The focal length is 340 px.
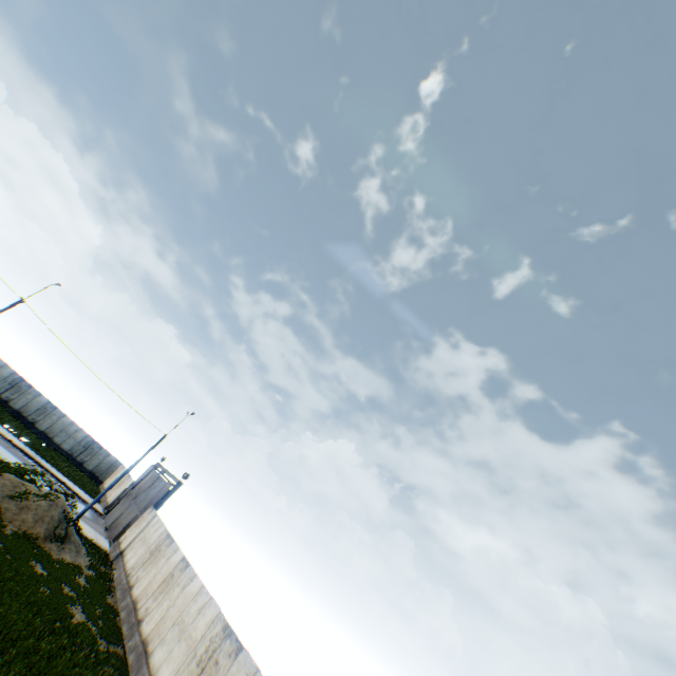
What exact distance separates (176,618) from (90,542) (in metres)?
11.7

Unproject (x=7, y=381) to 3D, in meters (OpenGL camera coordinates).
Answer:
(-38.76, -5.15, -39.69)

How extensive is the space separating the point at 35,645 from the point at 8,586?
287 centimetres

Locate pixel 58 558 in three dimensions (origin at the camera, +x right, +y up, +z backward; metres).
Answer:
(-14.67, -11.57, -17.75)

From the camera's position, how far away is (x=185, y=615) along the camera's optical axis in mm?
14430

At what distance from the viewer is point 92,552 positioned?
2159 cm

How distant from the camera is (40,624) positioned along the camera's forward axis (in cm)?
1181

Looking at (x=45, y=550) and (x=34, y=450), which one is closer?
(x=45, y=550)

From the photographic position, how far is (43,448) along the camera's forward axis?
36000 mm

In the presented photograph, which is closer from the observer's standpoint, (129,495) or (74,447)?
(129,495)

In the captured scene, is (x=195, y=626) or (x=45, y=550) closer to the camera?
(x=195, y=626)

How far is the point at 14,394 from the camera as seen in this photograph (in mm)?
39844

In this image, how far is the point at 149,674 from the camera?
12961mm

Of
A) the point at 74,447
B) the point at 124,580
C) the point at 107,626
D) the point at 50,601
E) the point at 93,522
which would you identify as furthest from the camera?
the point at 74,447

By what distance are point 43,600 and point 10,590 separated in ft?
4.64

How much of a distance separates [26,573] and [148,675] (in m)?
6.52

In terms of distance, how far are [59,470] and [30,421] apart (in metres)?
11.8

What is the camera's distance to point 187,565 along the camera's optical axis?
17.3 m

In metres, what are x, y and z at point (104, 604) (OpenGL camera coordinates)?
(-11.66, -13.29, -16.84)

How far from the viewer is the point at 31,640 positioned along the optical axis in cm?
1063

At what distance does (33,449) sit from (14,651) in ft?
99.7

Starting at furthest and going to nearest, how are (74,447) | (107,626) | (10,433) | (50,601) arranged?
(74,447), (10,433), (107,626), (50,601)

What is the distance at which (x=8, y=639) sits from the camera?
1012cm
